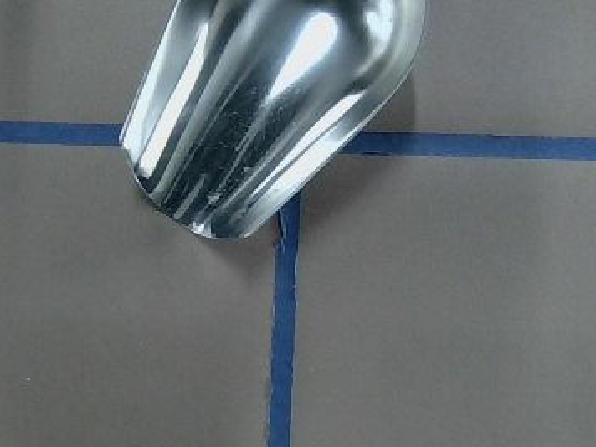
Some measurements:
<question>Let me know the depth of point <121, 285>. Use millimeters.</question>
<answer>340 mm</answer>
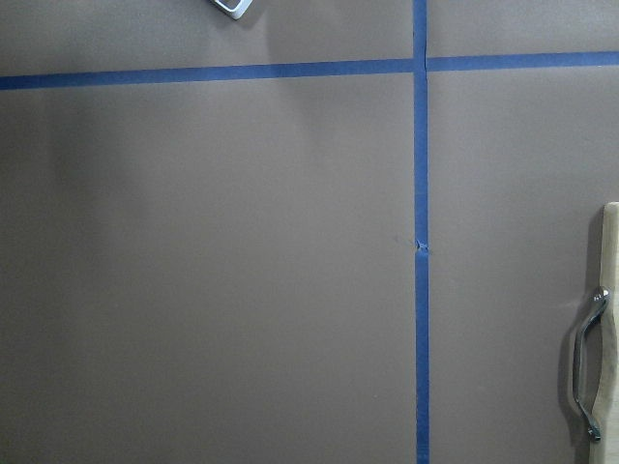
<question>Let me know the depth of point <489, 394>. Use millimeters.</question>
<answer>349 mm</answer>
